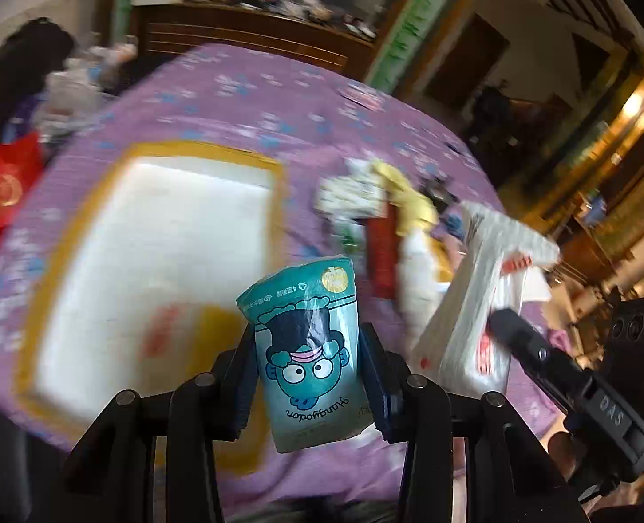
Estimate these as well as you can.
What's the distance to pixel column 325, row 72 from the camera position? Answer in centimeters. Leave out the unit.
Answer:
62.6
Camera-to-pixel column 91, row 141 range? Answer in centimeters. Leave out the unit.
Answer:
24.5
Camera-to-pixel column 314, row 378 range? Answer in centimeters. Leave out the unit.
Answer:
10.0
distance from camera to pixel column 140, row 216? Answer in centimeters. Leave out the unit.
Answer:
23.3
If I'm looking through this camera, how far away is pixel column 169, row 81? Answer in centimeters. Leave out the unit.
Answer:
37.5
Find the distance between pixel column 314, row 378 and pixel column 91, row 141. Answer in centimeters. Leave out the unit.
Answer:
40.1
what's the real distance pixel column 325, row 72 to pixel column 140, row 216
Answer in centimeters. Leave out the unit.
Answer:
64.7
